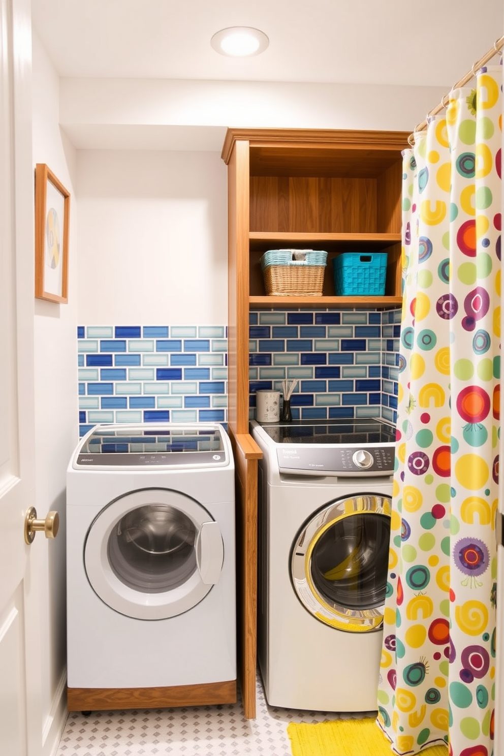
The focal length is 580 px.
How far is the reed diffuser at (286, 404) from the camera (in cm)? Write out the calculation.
Edges: (290, 380), (283, 422)
Physical span ≈ 19.9 cm
Span in the image = sqrt((290 - 283)^2 + (422 - 380)^2) = 43 px
Depth = focal length * physical span / span in the image = 580 * 19.9 / 43 = 268.4 cm
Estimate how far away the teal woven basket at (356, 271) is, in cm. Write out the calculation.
Edges: (333, 274), (386, 274)
Physical span ≈ 22.6 cm
Span in the image = 386 - 333 = 53 px
Depth = focal length * physical span / span in the image = 580 * 22.6 / 53 = 247.3 cm
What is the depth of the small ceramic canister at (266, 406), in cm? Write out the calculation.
Edges: (268, 389), (268, 423)
Physical span ≈ 15.4 cm
Span in the image = 423 - 389 = 34 px
Depth = focal length * physical span / span in the image = 580 * 15.4 / 34 = 262.7 cm
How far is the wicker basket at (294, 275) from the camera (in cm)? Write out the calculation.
Edges: (260, 263), (327, 263)
Physical span ≈ 27.1 cm
Span in the image = 327 - 260 = 67 px
Depth = focal length * physical span / span in the image = 580 * 27.1 / 67 = 234.6 cm
